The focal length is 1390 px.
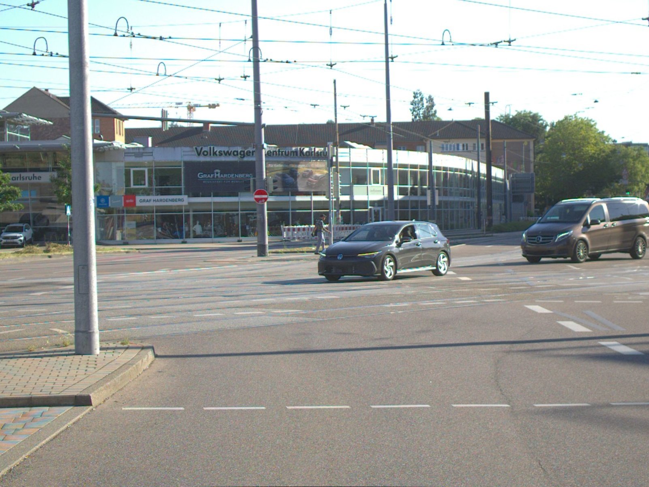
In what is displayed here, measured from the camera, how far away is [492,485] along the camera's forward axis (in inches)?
328

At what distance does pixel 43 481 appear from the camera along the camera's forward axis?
829 cm

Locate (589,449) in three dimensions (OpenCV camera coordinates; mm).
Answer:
(1840, 1422, 9684)

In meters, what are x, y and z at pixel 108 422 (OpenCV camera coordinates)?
(-1.67, 1.38, 10.76)

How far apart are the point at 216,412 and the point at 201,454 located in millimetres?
2064

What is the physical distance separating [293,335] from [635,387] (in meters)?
6.15

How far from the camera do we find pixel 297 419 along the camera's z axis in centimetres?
1104

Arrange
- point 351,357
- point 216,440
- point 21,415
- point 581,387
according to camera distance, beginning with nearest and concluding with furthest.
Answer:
point 216,440
point 21,415
point 581,387
point 351,357

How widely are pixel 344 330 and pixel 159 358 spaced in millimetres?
5071

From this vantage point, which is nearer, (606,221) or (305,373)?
(305,373)

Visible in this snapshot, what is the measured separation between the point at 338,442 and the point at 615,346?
8336 millimetres

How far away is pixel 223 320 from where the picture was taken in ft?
69.8

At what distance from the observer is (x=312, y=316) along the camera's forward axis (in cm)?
2184

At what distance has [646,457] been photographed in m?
9.35

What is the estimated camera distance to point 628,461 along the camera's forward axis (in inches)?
363

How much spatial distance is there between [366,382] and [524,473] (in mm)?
5045

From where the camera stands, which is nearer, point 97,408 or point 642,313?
point 97,408

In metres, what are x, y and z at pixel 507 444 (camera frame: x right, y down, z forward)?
(1.29, 1.41, 9.84)

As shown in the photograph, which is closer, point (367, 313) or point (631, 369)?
point (631, 369)

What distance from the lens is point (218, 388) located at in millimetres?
13040

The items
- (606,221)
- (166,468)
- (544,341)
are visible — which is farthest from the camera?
(606,221)

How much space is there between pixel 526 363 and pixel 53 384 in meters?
5.78

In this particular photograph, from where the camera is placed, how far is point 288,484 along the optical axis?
27.3ft
